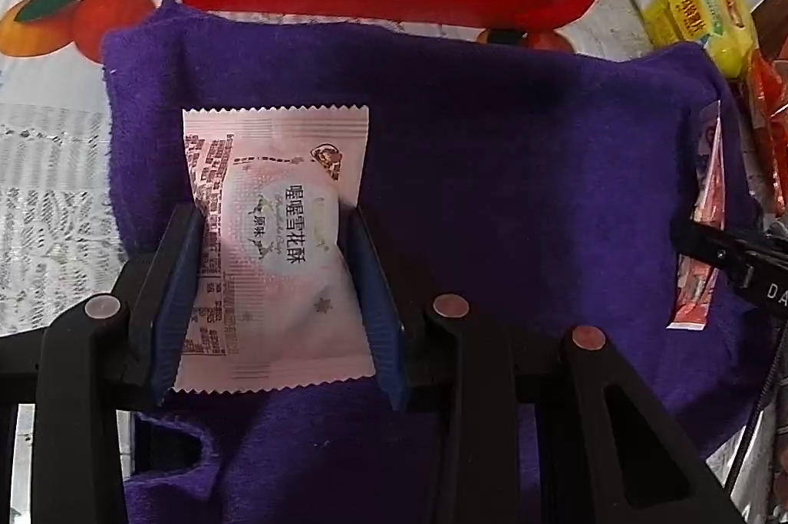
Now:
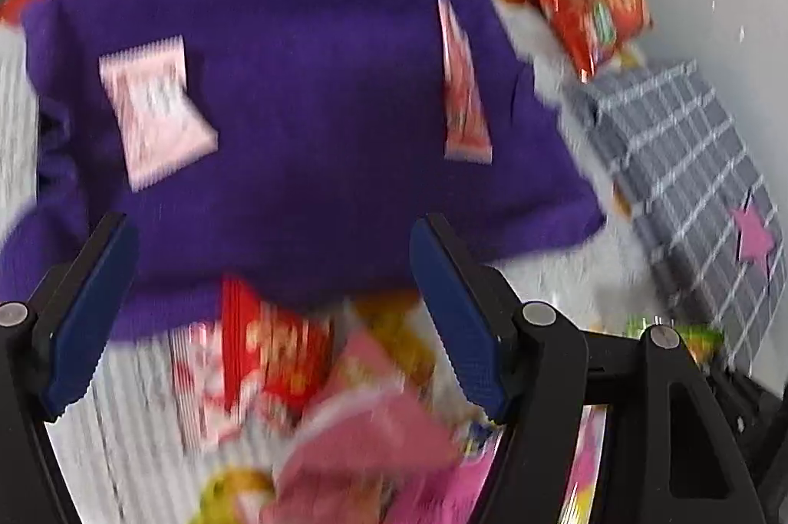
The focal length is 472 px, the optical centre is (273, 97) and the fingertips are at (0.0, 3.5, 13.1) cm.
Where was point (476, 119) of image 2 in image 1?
[709, 285]
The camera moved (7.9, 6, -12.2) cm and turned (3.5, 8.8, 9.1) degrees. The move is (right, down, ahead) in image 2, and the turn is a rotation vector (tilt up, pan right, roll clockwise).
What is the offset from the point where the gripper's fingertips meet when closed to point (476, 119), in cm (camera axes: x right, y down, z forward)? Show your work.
Same point in image 1: (709, 285)
Lens distortion: too large to triangulate
Estimated depth: about 30.5 cm
Right of the camera: about 14.0 cm
Down from the camera: about 1.5 cm
From the fingertips = (right, down, depth) - fingertips = (14.0, 1.5, 30.5) - (0.0, 3.5, 13.1) = (14.0, -2.0, 17.4) cm
Would the fingertips close on that exact spot? no
